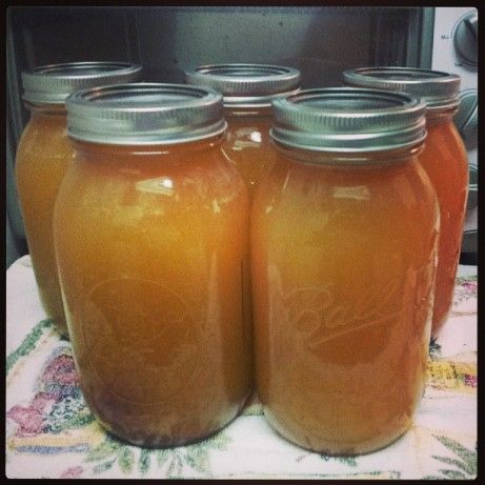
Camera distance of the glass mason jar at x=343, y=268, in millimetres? ~552 millimetres.
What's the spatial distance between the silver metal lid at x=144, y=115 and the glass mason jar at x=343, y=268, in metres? ~0.148 metres.
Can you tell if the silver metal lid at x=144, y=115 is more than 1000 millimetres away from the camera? No.
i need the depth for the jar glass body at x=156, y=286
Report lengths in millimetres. ~569 millimetres.
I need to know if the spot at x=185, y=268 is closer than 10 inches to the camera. No.
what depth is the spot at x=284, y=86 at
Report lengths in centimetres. ~64.0 centimetres.
